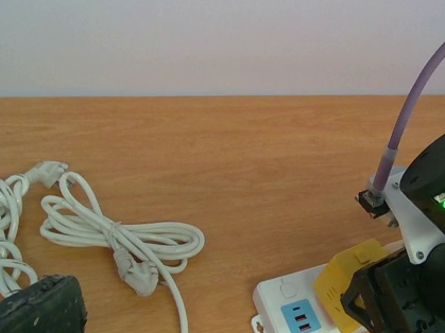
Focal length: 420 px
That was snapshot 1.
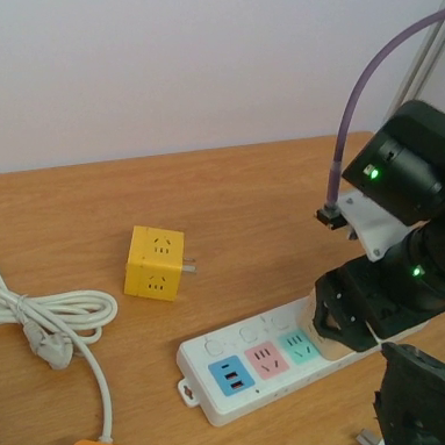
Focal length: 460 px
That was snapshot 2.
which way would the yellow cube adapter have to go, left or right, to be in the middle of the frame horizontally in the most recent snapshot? Right.
